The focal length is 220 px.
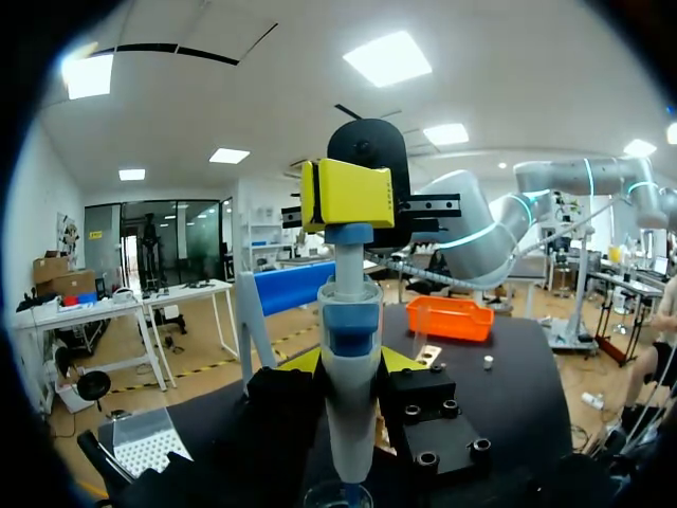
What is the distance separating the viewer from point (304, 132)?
2791 mm

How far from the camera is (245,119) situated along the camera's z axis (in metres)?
2.145

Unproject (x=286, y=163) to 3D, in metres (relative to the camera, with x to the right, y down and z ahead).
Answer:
(-1.245, -2.003, 4.010)

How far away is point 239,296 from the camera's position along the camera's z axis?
1.051 feet

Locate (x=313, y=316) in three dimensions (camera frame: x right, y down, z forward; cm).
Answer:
(-49.1, 72.4, 303.7)

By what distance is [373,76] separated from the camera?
5.008ft

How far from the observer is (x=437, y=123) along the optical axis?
244.7 cm

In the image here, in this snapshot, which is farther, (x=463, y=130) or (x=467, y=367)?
(x=463, y=130)

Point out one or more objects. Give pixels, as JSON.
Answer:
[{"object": "pipette", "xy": [350, 392]}]

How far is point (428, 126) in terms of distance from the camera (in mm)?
2571

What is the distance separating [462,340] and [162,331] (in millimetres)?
3317

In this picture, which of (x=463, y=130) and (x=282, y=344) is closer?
(x=282, y=344)

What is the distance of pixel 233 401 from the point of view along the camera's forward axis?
0.358 metres

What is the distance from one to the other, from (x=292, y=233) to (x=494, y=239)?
17.689 feet

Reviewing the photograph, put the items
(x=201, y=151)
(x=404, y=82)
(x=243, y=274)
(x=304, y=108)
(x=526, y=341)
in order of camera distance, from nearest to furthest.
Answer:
1. (x=243, y=274)
2. (x=526, y=341)
3. (x=404, y=82)
4. (x=304, y=108)
5. (x=201, y=151)

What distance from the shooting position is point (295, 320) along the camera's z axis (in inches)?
115.32

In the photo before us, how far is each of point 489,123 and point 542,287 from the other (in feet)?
12.078

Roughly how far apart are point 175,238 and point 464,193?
19.538 ft
